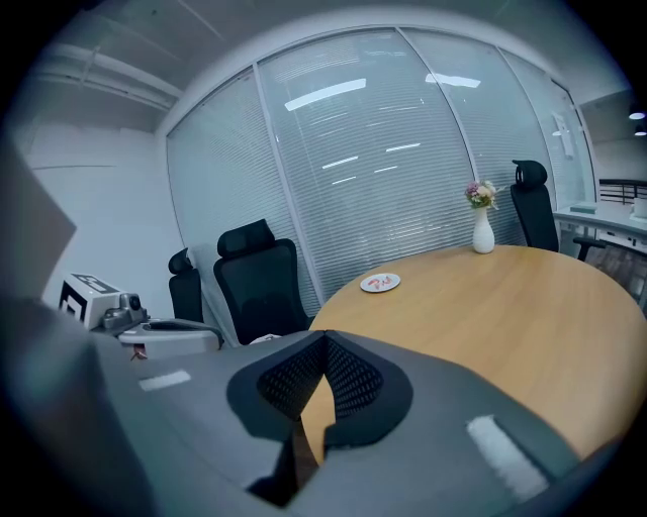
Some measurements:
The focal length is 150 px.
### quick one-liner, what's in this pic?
A gripper camera's view of a light wood table with a flower vase and a small plate, with black office chairs and a glass wall behind it.

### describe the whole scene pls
A wide-angle view of an office room with a rounded wooden table holding a white vase of flowers and a small white plate with reddish bits on it. Black mesh chairs with headrests stand around the table, in front of a glass partition with blinds. The gripper's dark jaws fill the bottom of the view, and there's some white and grey equipment off to the left.

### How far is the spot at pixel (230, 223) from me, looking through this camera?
36.8 inches

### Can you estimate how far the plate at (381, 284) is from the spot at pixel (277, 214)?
27.1 inches

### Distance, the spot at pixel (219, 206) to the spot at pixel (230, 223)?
6.2 inches

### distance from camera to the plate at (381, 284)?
21.7 inches

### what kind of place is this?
an office or meeting room

